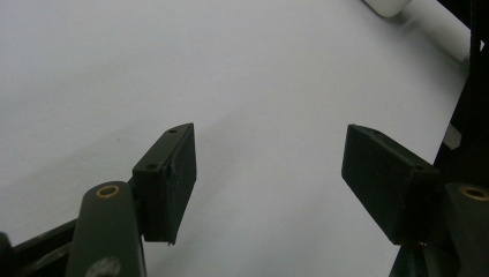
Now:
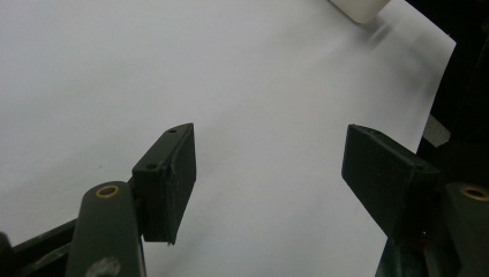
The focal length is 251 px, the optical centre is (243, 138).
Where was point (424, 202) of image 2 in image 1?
on the gripper
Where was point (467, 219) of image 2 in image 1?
on the gripper
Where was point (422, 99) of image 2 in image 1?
[445, 99]
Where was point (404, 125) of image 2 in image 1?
[423, 124]
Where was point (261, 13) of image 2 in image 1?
[283, 1]
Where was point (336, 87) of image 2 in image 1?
[356, 81]
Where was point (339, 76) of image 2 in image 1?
[360, 70]
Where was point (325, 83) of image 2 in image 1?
[345, 77]
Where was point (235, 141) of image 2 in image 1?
[252, 129]
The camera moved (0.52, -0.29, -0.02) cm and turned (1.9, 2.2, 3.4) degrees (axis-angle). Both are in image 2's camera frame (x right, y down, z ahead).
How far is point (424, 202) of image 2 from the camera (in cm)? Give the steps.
In image 1: it moves with the camera, so can't triangulate
Depth by eye ≈ 7.2 cm
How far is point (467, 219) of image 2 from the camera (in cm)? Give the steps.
In image 1: it moves with the camera, so can't triangulate
Depth by eye ≈ 5.6 cm
